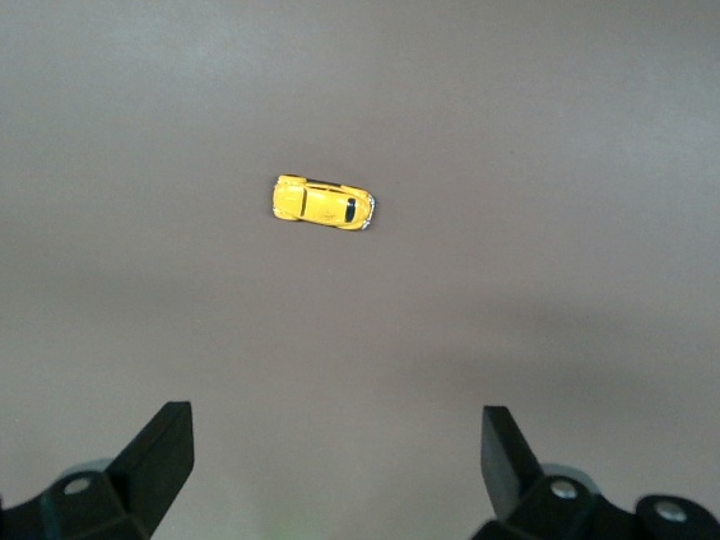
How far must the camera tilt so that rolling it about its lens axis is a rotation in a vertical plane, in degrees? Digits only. 76
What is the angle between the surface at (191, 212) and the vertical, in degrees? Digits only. 90
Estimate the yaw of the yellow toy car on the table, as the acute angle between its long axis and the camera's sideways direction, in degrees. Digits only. 11
